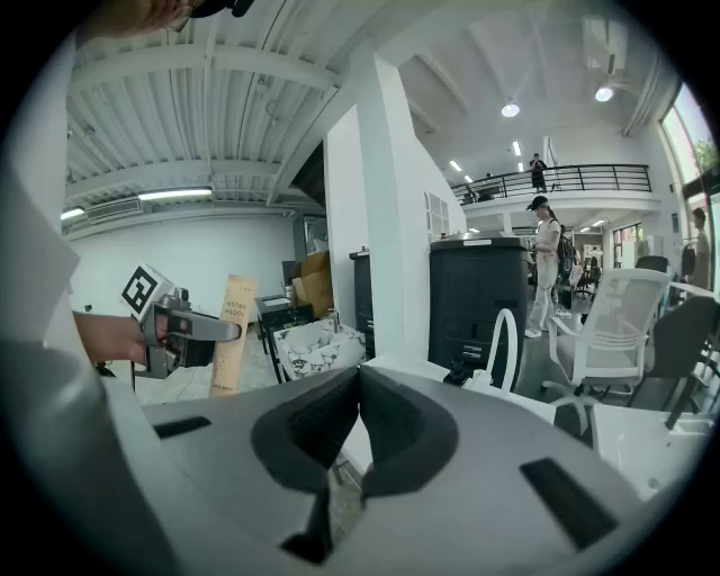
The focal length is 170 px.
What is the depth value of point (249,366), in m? 1.923 m
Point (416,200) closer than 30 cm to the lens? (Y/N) N
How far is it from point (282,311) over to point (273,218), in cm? 318.2 cm
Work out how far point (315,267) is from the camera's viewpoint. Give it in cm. 171.1 cm
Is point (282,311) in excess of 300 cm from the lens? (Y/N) N
